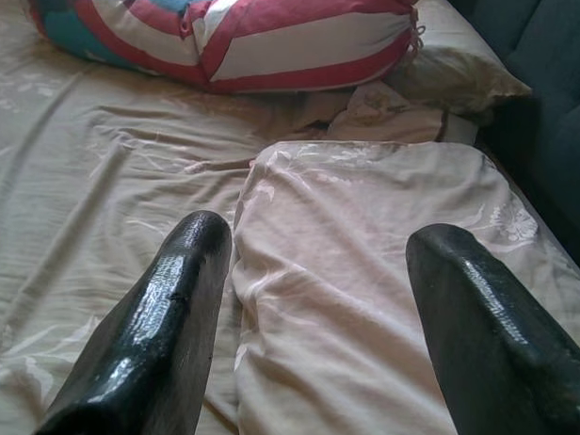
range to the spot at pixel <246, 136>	29.1 in
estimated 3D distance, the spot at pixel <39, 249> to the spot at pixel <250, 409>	13.9 in
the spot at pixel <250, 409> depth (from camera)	12.3 in
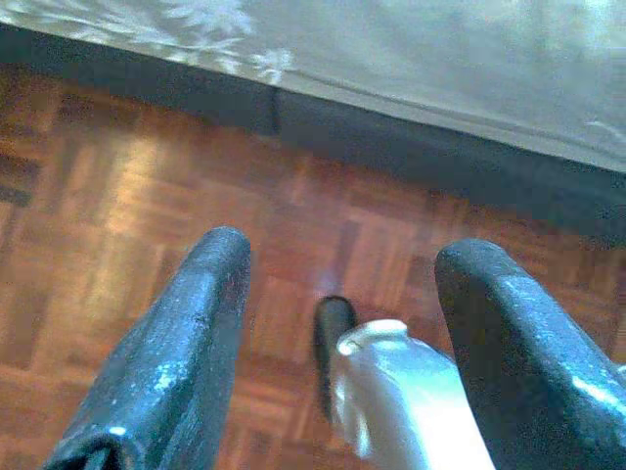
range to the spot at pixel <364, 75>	14.8 in
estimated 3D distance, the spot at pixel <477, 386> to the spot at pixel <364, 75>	13.6 in
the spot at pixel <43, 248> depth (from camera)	26.5 in
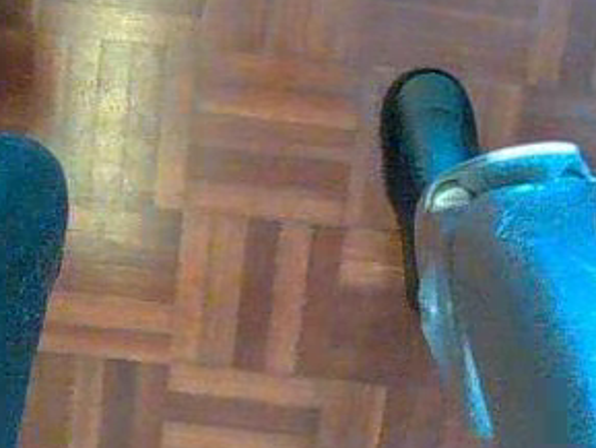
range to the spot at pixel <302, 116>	25.0 in
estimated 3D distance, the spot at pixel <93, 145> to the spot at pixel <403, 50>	9.8 in
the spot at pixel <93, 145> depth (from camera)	25.2 in
